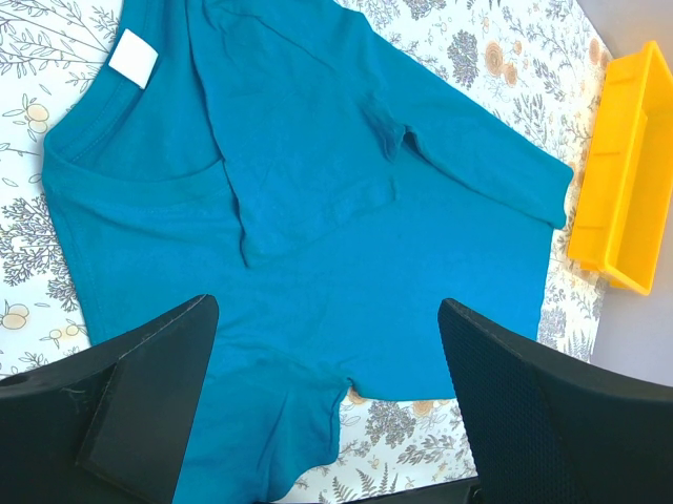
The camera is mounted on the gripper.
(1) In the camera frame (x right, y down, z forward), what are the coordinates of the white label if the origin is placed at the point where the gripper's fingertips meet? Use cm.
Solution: (-11.9, -14.1, 10.4)
